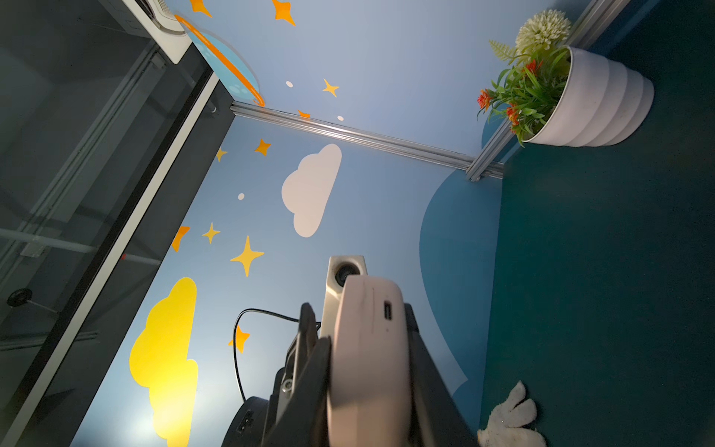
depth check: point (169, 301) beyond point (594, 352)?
yes
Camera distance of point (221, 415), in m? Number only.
0.629
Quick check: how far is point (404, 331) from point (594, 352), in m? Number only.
0.402
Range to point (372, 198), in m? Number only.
0.794
